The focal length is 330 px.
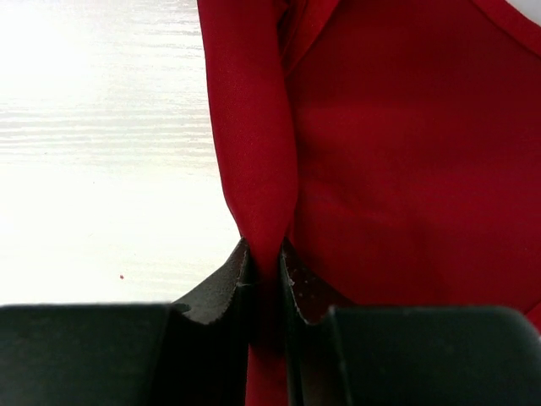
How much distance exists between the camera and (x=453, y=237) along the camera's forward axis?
5.83 inches

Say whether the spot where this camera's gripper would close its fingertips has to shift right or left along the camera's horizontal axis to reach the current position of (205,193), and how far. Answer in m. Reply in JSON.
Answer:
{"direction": "left", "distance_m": 0.028}

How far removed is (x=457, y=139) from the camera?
0.465ft

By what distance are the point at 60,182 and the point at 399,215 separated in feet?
0.55

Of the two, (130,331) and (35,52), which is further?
(35,52)

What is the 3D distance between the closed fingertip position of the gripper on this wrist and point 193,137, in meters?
0.06

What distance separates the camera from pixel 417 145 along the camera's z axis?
14.4 cm

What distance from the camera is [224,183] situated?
144 millimetres

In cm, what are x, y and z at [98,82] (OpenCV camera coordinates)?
(-8.2, -5.9, 15.8)

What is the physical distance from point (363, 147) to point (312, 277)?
0.07m

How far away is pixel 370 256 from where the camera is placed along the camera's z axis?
0.499ft

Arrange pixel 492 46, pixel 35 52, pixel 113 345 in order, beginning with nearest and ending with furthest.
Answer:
pixel 113 345, pixel 492 46, pixel 35 52

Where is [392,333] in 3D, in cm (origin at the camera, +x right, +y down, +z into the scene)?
(1.2, 1.3, 3.3)

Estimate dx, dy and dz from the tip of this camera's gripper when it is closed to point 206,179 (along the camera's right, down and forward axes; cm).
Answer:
(-2.8, -3.2, 0.9)

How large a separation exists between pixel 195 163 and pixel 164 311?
0.416 feet

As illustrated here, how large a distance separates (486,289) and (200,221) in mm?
136

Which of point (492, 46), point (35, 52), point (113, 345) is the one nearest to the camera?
point (113, 345)

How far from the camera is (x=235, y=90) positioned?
13.3cm

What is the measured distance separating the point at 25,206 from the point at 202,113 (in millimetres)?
108

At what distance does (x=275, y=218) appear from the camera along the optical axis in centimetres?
13.3

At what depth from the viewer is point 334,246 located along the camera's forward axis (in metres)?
0.15

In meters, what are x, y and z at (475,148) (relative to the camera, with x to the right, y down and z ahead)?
(0.089, -0.024, 0.142)

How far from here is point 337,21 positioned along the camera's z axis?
13.9 centimetres

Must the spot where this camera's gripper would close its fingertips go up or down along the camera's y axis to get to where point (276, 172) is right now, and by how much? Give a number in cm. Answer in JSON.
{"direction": "up", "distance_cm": 3.3}

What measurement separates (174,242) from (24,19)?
130 millimetres

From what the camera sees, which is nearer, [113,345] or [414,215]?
[113,345]

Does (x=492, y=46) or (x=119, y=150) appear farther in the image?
(x=119, y=150)
